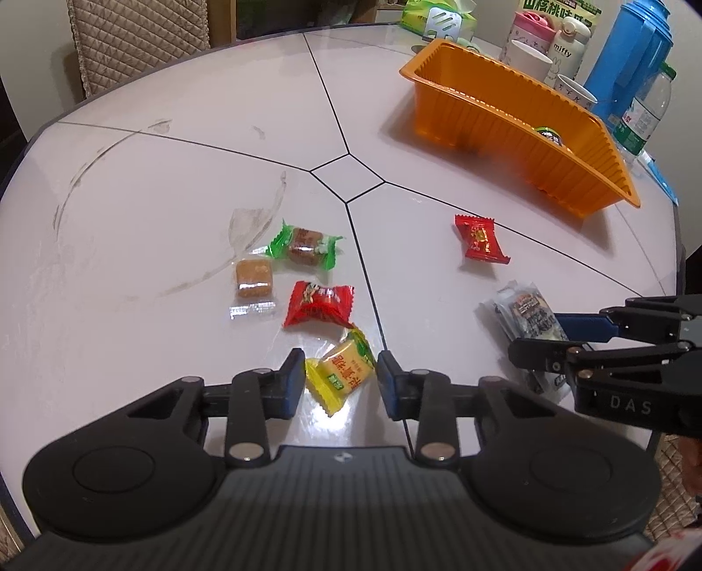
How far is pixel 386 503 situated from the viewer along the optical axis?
4.7cm

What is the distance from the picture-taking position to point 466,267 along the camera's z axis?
0.23 meters

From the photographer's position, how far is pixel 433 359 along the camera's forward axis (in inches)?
7.48

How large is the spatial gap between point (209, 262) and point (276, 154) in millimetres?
119

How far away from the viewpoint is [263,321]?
0.620 feet

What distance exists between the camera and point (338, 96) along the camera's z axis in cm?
33.7

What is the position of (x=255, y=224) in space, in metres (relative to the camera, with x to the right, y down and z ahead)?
(-0.062, -0.038, 0.226)

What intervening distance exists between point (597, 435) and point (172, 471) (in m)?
0.09

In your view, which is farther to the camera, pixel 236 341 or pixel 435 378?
pixel 236 341

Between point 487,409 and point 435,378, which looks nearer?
point 487,409

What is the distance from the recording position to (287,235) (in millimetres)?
204

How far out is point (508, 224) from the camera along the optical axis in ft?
0.86

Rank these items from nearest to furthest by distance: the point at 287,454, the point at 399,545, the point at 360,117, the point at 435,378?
the point at 399,545 → the point at 287,454 → the point at 435,378 → the point at 360,117

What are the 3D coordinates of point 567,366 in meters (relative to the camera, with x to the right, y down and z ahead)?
(0.116, 0.046, 0.135)

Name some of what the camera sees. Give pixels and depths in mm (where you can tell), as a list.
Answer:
- water bottle (647, 114)
- red packet (480, 238): 221 mm
- clear-wrapped brown candy (253, 277)
- orange tray (583, 188): 255 mm
- yellow candy (345, 374): 168 mm
- tissue pack (417, 15): 522 mm

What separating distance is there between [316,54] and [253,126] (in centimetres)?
22.7

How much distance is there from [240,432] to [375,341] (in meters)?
0.13

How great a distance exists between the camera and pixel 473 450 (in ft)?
0.52
